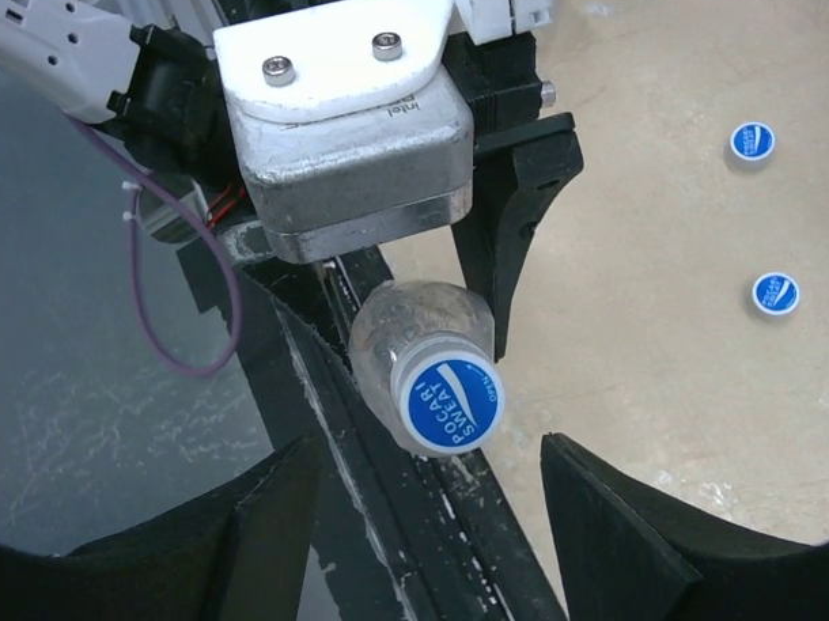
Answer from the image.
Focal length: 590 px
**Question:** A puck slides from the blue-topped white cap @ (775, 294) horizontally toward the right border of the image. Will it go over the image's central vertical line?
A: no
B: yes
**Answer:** A

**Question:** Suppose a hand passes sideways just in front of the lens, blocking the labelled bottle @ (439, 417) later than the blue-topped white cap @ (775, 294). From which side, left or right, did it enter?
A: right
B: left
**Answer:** A

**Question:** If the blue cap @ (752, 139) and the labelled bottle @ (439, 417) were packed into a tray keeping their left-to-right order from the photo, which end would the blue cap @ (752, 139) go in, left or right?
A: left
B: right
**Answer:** B

